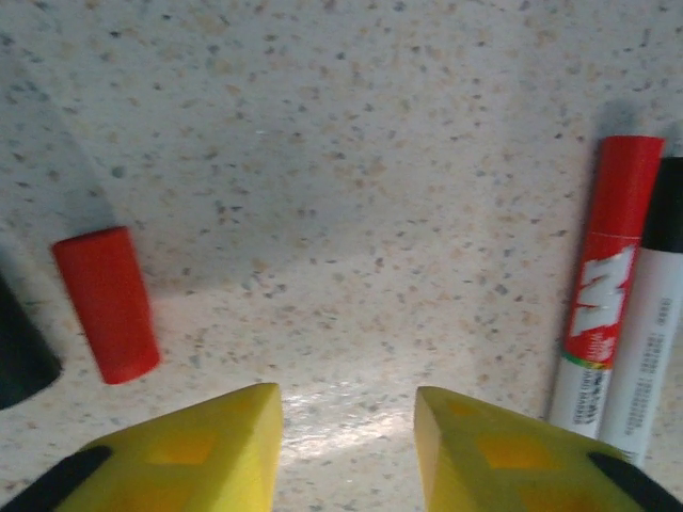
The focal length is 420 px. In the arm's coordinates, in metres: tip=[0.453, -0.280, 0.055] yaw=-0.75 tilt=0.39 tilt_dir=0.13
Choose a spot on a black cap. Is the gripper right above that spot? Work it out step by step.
Black cap: pixel (663, 235)
Spot straight below the gripper: (317, 344)
Offset right in the image ≈ 0.114 m
Offset up in the image ≈ 0.033 m
Image right, in the arm's axes = (cos(yaw), sin(yaw)) = (cos(-0.75), sin(-0.75)) = (0.732, -0.682)
Image up, in the arm's axes = (-sin(yaw), cos(yaw)) = (0.682, 0.732)
Move = offset right × image right + offset up × image up = 0.114 × (0.732, -0.682) + 0.033 × (0.682, 0.732) = (0.106, -0.054) m
Target = tip + move = (0.453, -0.280) + (0.106, -0.054) = (0.559, -0.334) m
Length of the move = √(0.106² + (-0.054)²) = 0.119 m
Lined up (within 0.02 m)? 0.119 ≥ 0.02, so no
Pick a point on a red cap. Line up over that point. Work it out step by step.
Red cap: pixel (96, 261)
Spot straight below the gripper: (317, 344)
Offset right in the image ≈ -0.055 m
Offset up in the image ≈ 0.032 m
Image right, in the arm's axes = (cos(yaw), sin(yaw)) = (cos(-0.75), sin(-0.75)) = (0.732, -0.682)
Image up, in the arm's axes = (-sin(yaw), cos(yaw)) = (0.682, 0.732)
Move = offset right × image right + offset up × image up = -0.055 × (0.732, -0.682) + 0.032 × (0.682, 0.732) = (-0.018, 0.061) m
Target = tip + move = (0.453, -0.280) + (-0.018, 0.061) = (0.435, -0.219) m
Length of the move = √((-0.018)² + 0.061²) = 0.064 m
Already lined up (within 0.02 m)? 0.064 ≥ 0.02, so no
